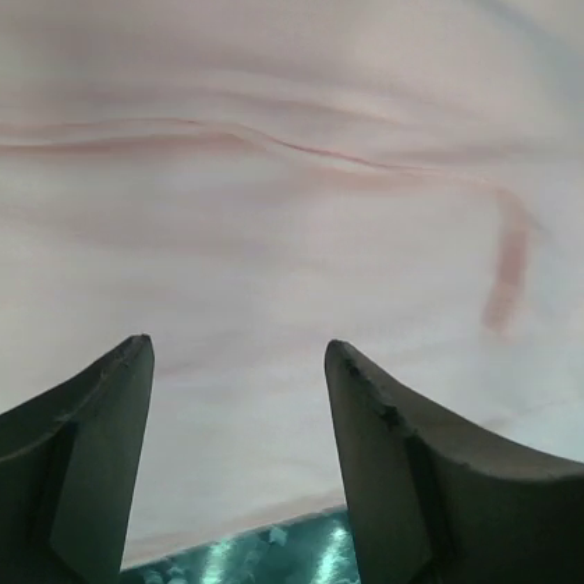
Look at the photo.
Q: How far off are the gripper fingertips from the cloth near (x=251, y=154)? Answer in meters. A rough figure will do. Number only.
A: 0.11
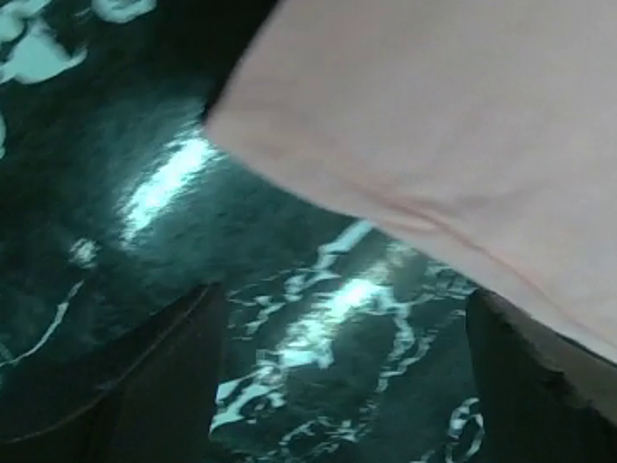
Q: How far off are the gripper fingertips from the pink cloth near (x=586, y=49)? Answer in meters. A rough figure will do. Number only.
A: 0.13
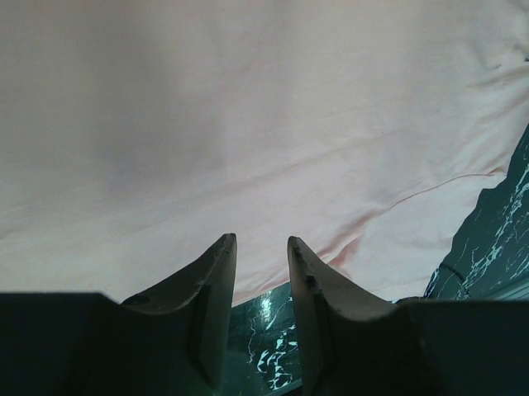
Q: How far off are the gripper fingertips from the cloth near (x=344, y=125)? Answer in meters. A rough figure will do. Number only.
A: 0.11
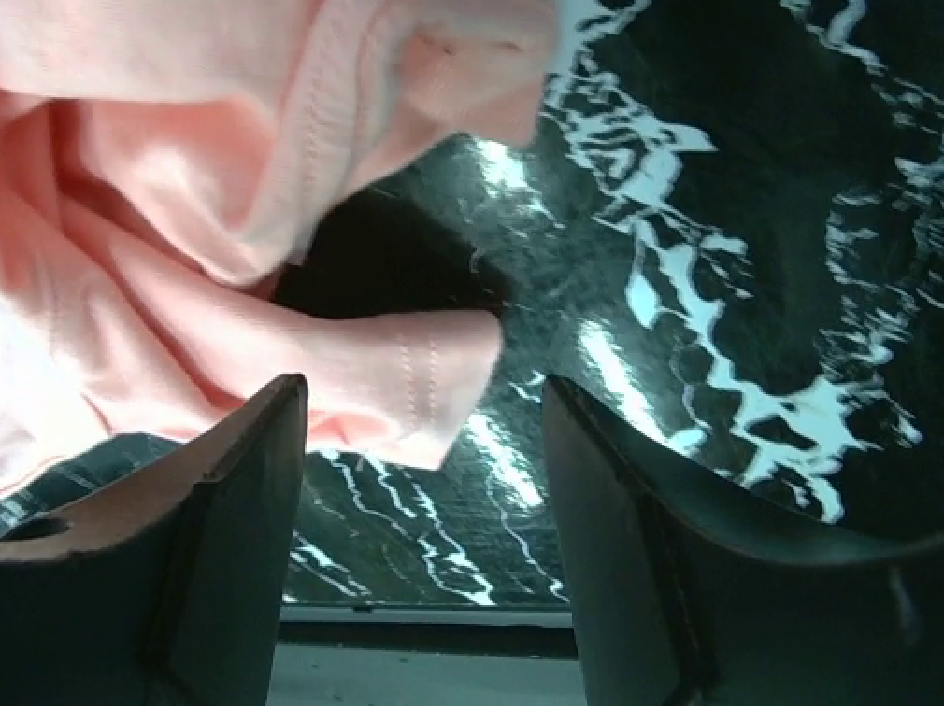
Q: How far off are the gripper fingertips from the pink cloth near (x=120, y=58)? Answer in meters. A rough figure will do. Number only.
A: 0.08
